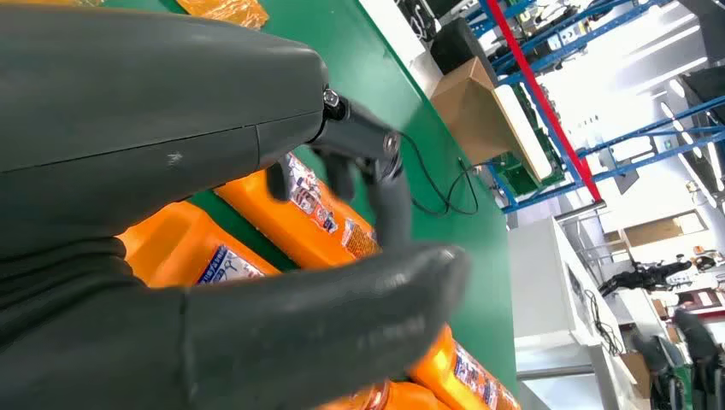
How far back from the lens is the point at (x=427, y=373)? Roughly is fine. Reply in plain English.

The point at (x=427, y=373) is at a depth of 42cm.

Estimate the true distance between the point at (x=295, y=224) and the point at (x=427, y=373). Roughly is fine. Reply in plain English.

The estimated distance from the point at (x=427, y=373) to the point at (x=295, y=224) is 23cm.

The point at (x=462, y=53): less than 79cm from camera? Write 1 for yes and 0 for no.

0

